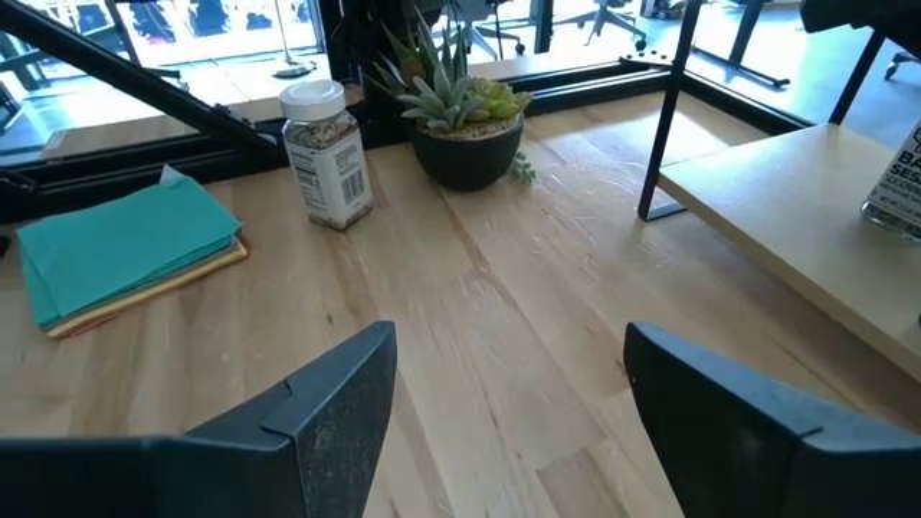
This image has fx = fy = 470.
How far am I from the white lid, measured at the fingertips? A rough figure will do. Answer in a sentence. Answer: From the fingertips, the distance to the white lid comes to 27 cm.
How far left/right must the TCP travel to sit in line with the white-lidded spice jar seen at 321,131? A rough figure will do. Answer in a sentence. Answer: Laterally, the white-lidded spice jar seen at 321,131 lies away from the gripper tips by 11 cm left.
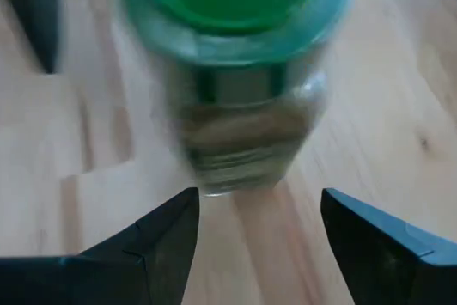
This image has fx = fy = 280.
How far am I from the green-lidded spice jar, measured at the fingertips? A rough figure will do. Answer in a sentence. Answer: From the fingertips, the distance to the green-lidded spice jar comes to 6 cm.
